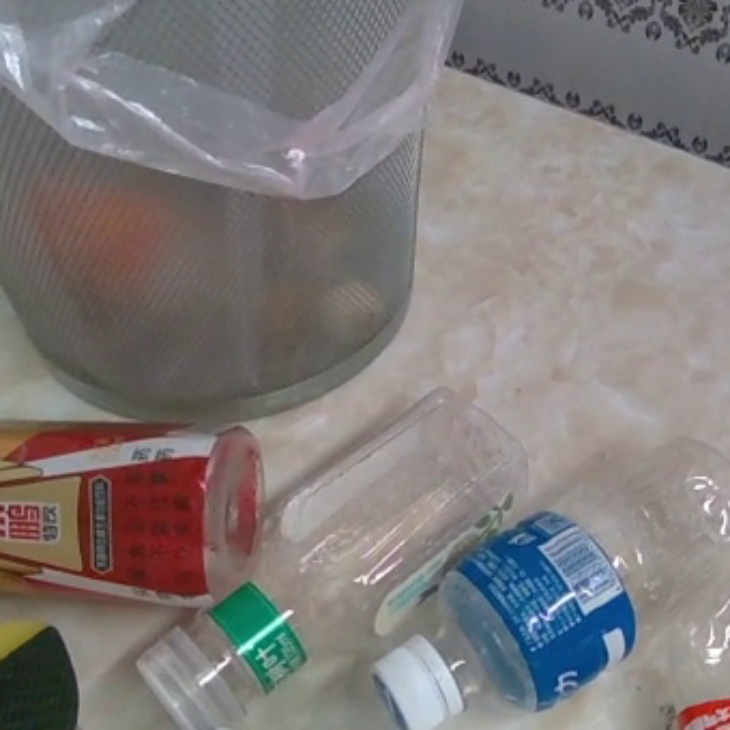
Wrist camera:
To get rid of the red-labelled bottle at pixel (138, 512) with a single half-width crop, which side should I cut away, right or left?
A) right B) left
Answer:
B) left
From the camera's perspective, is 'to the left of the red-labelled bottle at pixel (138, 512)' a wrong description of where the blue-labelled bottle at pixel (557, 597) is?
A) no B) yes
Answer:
B) yes
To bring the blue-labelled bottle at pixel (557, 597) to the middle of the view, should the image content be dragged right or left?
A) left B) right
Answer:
A) left
